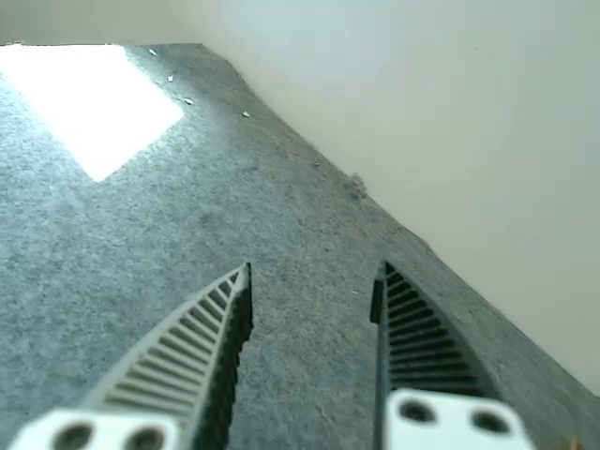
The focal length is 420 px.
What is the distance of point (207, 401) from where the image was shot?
0.082m

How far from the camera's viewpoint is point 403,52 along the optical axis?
0.448 m

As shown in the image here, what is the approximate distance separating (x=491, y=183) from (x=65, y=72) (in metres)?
0.452

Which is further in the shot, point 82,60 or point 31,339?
point 82,60

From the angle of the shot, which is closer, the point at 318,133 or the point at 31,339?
the point at 31,339

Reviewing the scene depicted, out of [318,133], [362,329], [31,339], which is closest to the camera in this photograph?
[31,339]

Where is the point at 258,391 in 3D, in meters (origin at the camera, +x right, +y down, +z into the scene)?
(-0.028, 0.107, 0.277)

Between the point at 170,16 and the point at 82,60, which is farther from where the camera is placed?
the point at 170,16

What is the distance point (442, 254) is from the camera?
1.598 feet

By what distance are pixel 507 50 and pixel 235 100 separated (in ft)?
1.065

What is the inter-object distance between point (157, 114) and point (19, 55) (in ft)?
0.458

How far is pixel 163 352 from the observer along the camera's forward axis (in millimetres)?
92

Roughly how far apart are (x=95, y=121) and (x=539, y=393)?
0.504 meters

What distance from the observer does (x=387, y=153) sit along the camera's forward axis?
0.491m

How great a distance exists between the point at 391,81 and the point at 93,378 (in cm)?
39.7

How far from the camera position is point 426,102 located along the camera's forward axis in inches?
17.72

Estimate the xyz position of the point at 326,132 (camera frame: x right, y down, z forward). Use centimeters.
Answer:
(3.3, -11.9, 52.9)

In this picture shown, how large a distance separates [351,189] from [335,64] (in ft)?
0.491

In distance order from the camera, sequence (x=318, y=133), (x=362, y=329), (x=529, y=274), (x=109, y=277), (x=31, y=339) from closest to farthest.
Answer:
(x=31, y=339) → (x=109, y=277) → (x=362, y=329) → (x=529, y=274) → (x=318, y=133)

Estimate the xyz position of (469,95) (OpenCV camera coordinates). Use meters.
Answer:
(0.169, -0.133, 0.424)

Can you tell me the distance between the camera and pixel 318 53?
50.6 cm

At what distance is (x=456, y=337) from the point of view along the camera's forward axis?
0.098 meters

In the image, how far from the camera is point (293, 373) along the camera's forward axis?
0.300m
